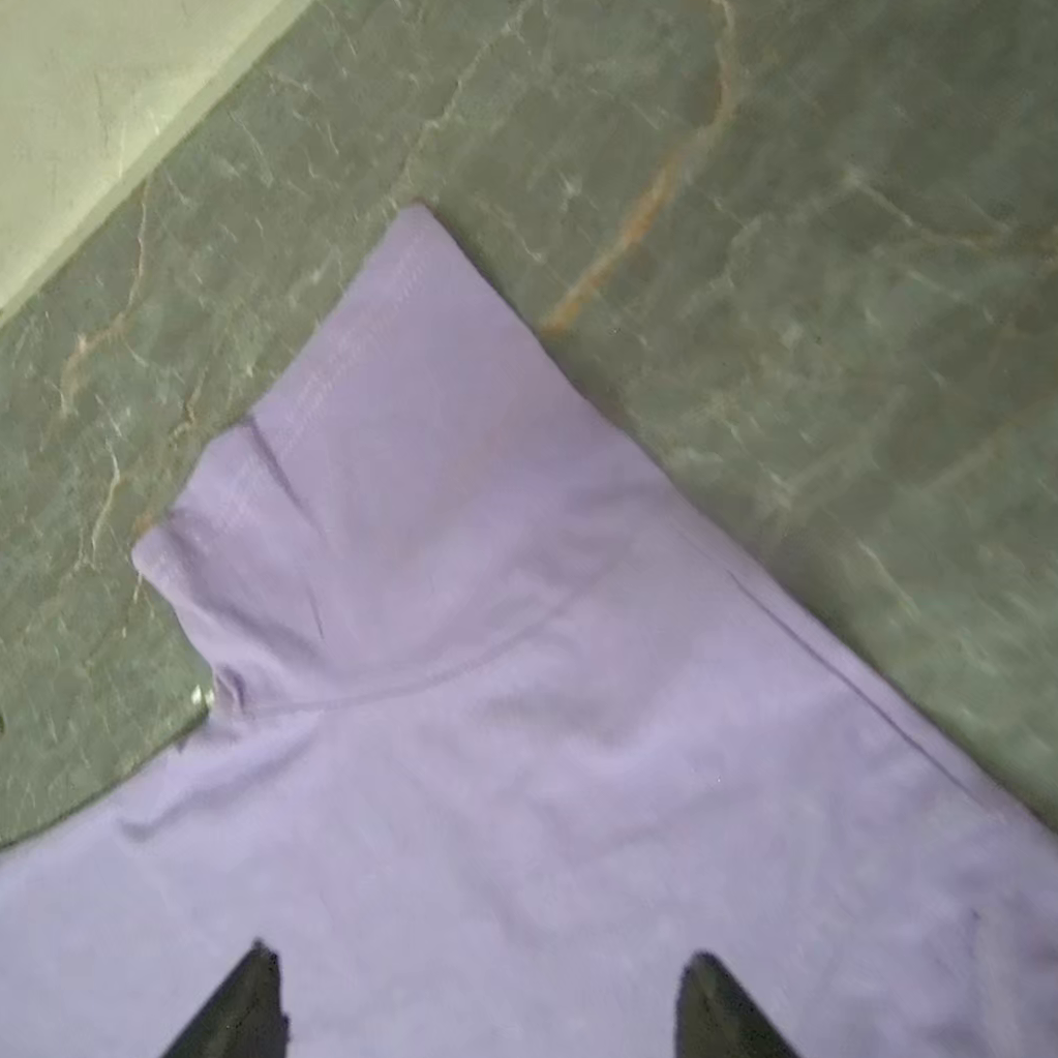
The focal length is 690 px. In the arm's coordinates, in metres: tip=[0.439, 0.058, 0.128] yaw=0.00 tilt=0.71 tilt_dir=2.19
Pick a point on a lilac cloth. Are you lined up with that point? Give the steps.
Lilac cloth: pixel (541, 762)
Going straight down, the gripper lands at: (655, 811)
Offset right in the picture ≈ -0.035 m
Offset up in the picture ≈ 0.011 m
Picture right, in the arm's axes = (cos(yaw), sin(yaw)) = (cos(0.00), sin(0.00)) = (1.000, 0.000)
Picture up, in the arm's axes = (-sin(yaw), cos(yaw)) = (0.000, 1.000)
Move = offset right × picture right + offset up × picture up = -0.035 × (1.000, 0.000) + 0.011 × (0.000, 1.000) = (-0.035, 0.011) m
Goal = tip + move = (0.439, 0.058) + (-0.035, 0.011) = (0.404, 0.069) m
Distance to move = √((-0.035)² + 0.011²) = 0.037 m
Lined up (within 0.02 m)? 0.037 ≥ 0.02, so no
